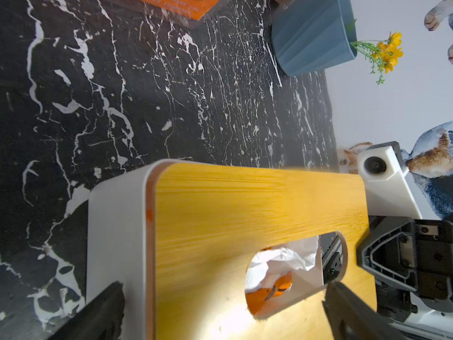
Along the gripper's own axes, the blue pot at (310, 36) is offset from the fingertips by 0.136m to the right, 0.123m up and 0.341m forward.
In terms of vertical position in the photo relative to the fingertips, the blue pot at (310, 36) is further up.
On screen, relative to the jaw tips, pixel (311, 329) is lower.
